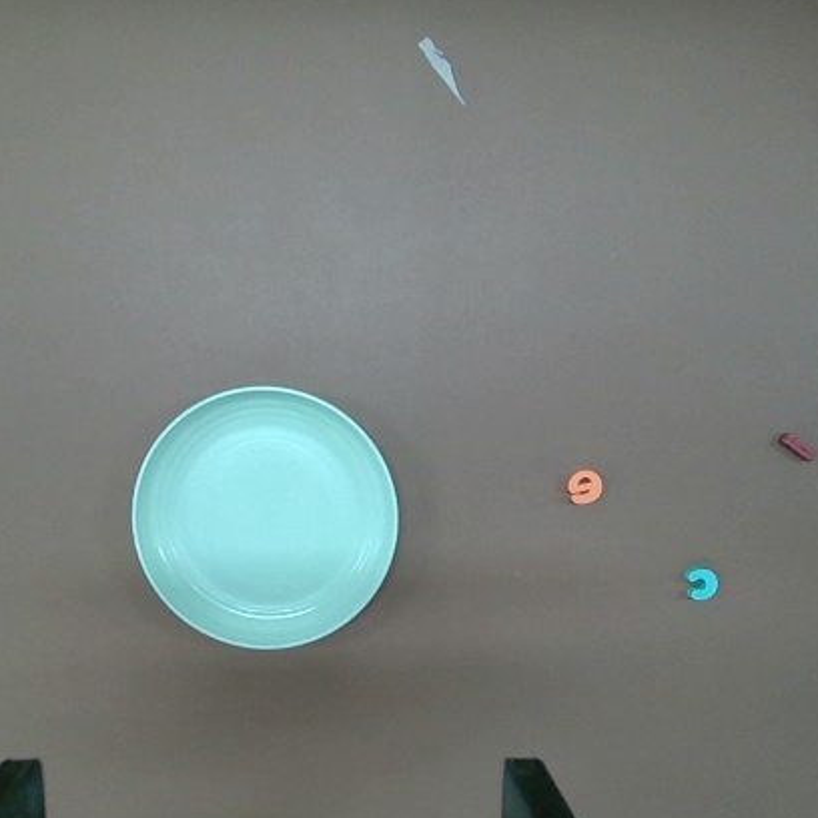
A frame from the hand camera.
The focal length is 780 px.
In camera coordinates, the green plate has a depth of 0.592 meters.
In reality, the green plate is 0.195 meters wide.
